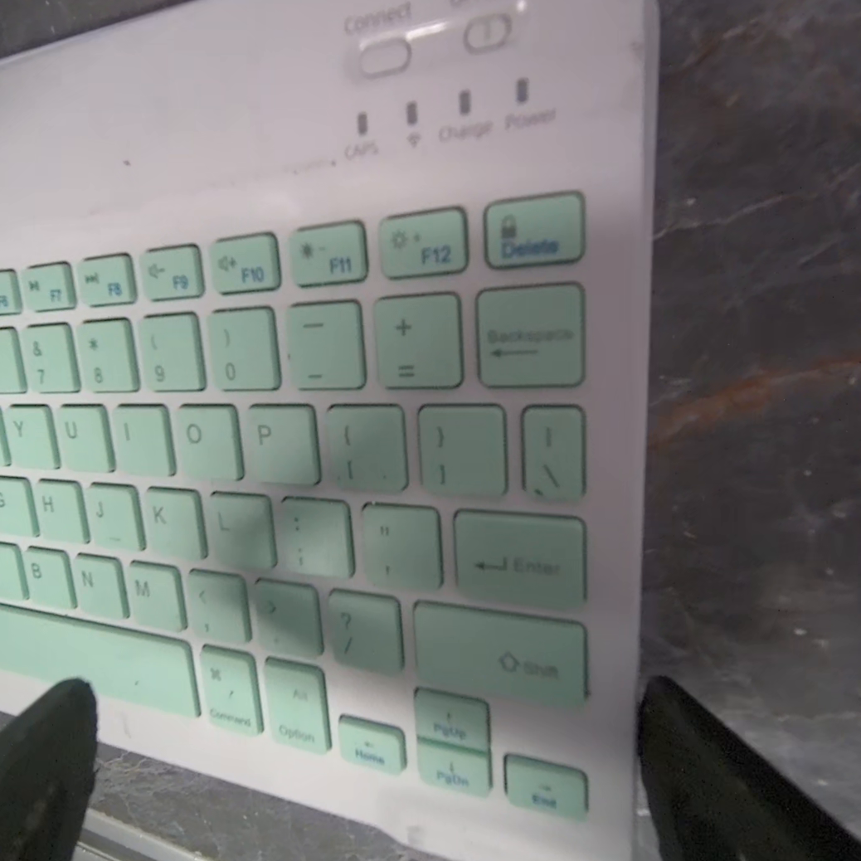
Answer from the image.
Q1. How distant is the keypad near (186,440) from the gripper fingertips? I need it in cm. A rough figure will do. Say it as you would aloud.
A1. Six centimetres.

